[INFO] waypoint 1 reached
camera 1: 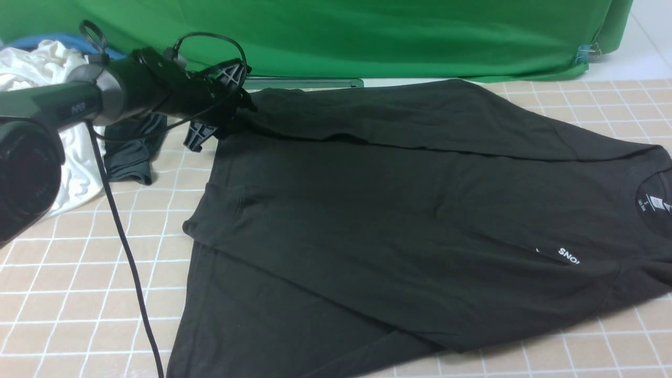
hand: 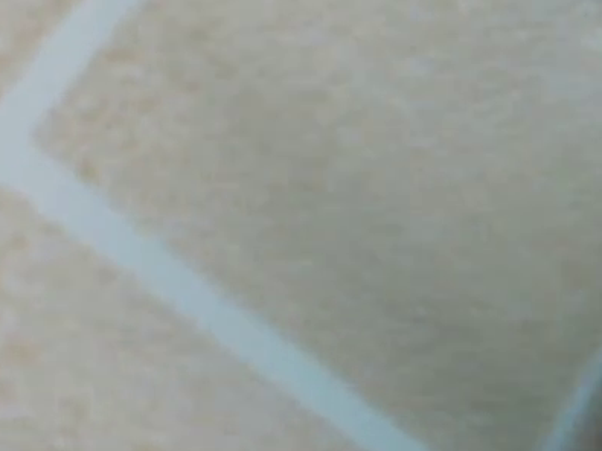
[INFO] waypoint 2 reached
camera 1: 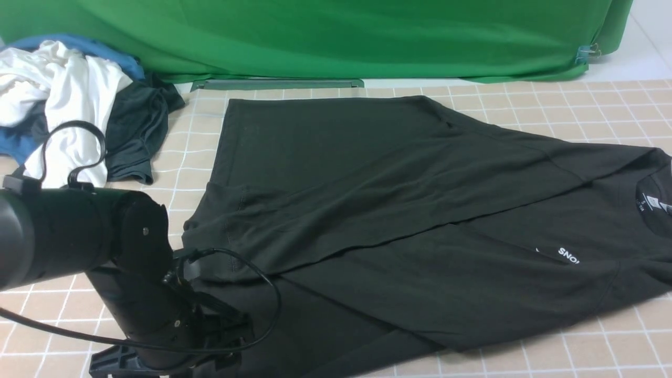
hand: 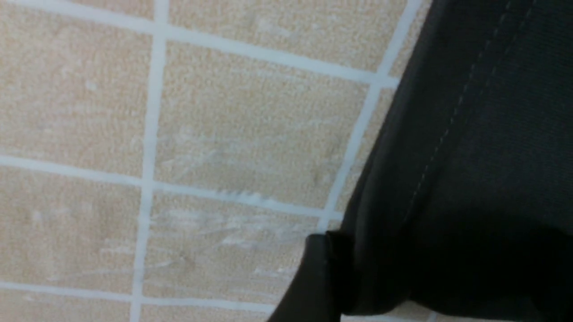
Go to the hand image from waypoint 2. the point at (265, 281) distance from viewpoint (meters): 0.125
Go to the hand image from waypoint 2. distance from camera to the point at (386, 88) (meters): 0.092
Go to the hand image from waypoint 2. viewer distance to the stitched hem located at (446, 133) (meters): 0.096
